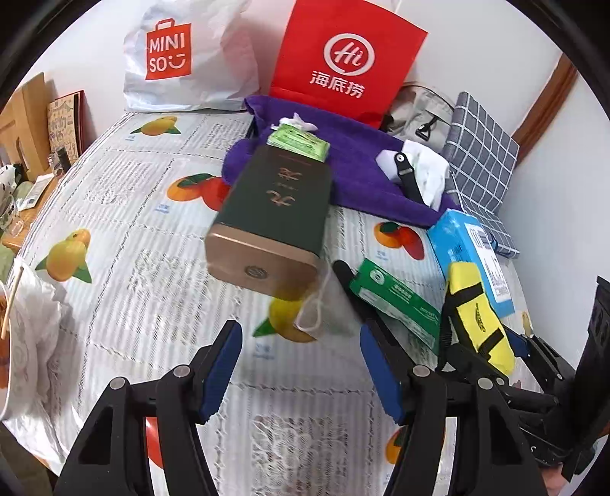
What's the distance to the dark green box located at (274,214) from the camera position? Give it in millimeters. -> 160 mm
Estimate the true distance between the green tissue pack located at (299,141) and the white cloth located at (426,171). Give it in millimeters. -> 201 mm
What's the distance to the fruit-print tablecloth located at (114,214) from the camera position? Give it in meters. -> 0.186 m
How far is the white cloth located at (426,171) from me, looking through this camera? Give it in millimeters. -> 306 mm
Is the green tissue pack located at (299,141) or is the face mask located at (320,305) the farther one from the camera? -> The green tissue pack
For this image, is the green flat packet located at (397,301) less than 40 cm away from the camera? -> Yes
